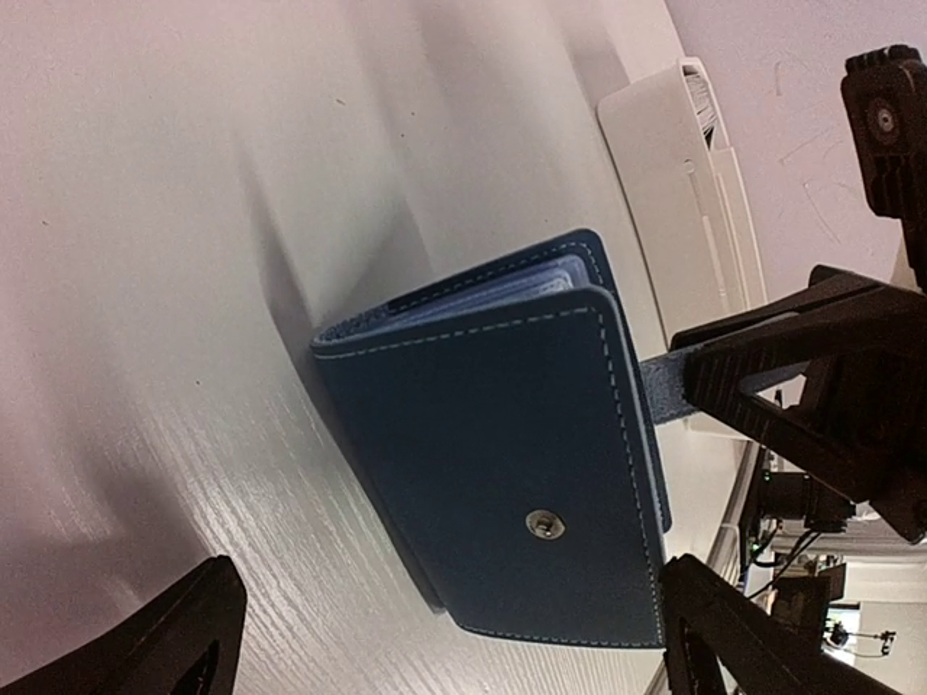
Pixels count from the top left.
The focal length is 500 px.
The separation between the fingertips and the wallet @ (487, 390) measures 4 cm.
